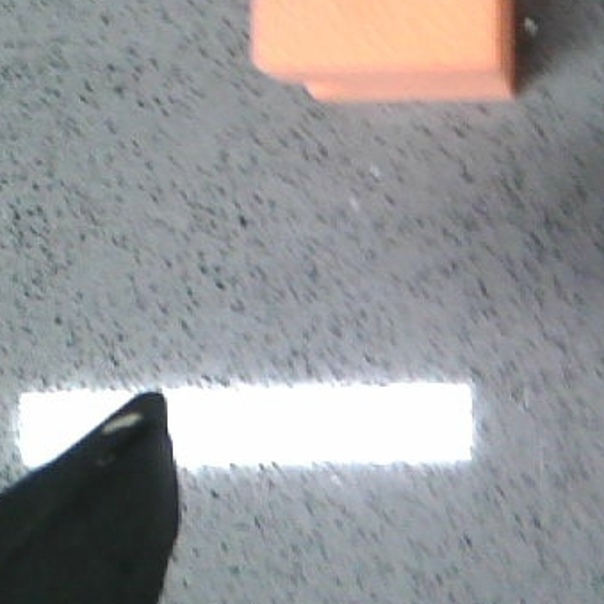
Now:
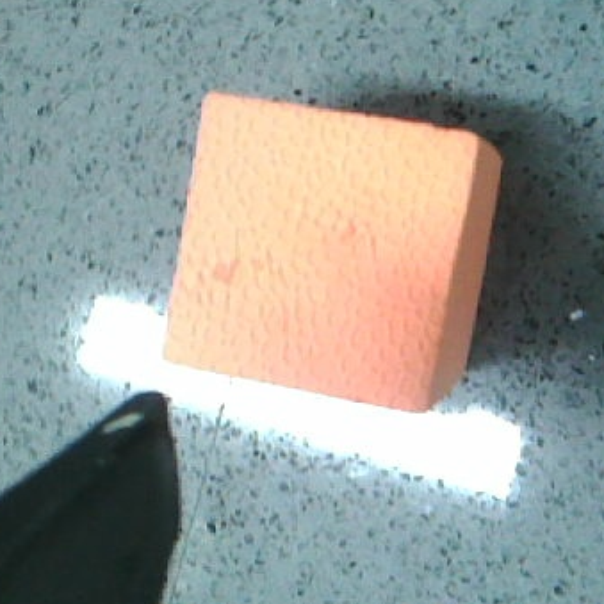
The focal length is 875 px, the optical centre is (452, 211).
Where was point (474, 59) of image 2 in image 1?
out of view
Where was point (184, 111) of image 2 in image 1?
out of view
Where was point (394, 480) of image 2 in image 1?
out of view
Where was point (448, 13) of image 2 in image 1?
out of view
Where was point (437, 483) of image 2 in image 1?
out of view
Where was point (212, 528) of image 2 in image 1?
out of view
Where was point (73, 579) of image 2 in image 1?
on the gripper
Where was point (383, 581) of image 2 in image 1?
out of view
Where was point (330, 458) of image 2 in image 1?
out of view
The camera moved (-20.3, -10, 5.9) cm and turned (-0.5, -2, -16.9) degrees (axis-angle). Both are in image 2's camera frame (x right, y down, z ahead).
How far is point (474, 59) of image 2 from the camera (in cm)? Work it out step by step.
Match in image 1: out of view, so can't triangulate
Depth ≈ 24.3 cm
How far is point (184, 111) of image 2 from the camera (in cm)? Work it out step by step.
Match in image 1: out of view, so can't triangulate
Depth ≈ 25.4 cm
